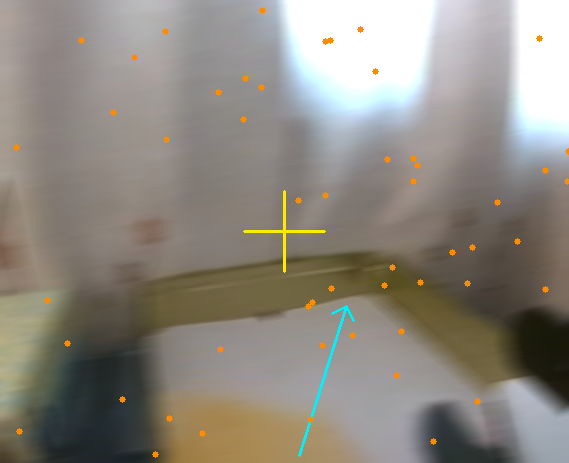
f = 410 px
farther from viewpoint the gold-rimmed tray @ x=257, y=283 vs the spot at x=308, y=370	the gold-rimmed tray @ x=257, y=283
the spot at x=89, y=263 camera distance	25.7 cm
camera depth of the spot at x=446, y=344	26.3 cm
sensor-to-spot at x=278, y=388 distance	23.5 cm
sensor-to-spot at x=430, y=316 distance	27.9 cm
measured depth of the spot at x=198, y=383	23.4 cm
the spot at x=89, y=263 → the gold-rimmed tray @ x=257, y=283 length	12.5 cm
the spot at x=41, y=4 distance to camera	18.1 cm
